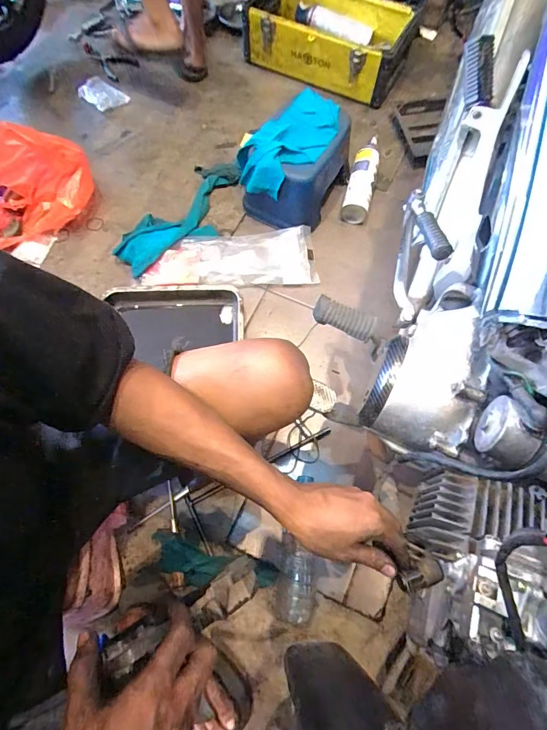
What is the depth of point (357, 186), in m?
0.98
